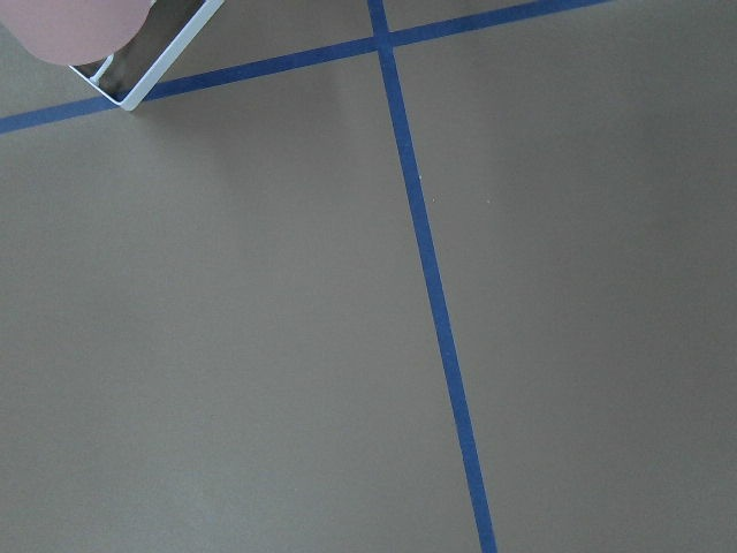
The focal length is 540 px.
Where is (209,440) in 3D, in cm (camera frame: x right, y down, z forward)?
(-10.4, 10.5, 34.9)

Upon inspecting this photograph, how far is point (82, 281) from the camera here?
0.347m

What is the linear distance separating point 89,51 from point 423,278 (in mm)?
225

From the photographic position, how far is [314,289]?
347 mm

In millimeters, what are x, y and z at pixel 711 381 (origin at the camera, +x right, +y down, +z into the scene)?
(223, 67, 347)

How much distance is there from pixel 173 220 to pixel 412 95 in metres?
0.174

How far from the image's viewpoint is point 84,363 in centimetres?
34.8

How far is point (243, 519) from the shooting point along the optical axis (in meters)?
0.350

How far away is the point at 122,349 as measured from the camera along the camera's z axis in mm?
348

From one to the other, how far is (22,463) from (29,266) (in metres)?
0.129

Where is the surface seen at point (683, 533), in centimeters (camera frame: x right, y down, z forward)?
(20.6, 16.7, 34.9)

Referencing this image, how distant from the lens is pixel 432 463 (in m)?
0.349

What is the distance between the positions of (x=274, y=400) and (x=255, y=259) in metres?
0.092

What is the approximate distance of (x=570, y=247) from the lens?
13.62 inches

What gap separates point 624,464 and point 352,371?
0.187 m

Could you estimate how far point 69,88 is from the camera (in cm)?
34.4

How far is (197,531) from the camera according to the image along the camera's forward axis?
1.150 feet

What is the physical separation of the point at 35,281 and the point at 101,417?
98 mm
